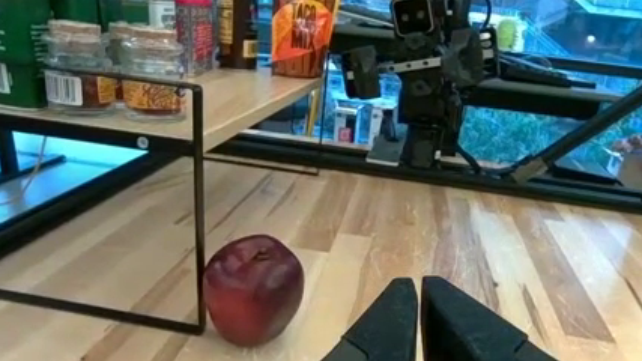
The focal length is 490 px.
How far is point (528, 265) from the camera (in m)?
0.536
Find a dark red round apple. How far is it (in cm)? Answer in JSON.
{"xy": [254, 269], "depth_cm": 33.0}
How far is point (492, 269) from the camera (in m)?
0.515
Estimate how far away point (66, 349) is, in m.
0.333
